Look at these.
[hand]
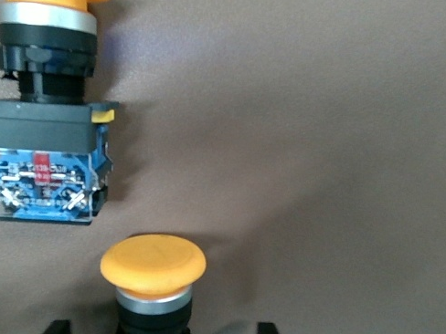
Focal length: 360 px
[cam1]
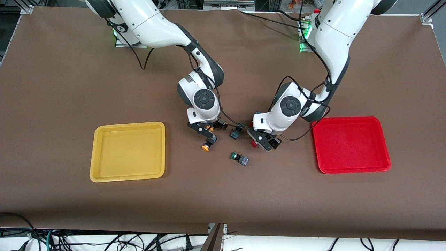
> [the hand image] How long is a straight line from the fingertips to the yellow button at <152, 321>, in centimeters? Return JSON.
{"value_cm": 4.3}
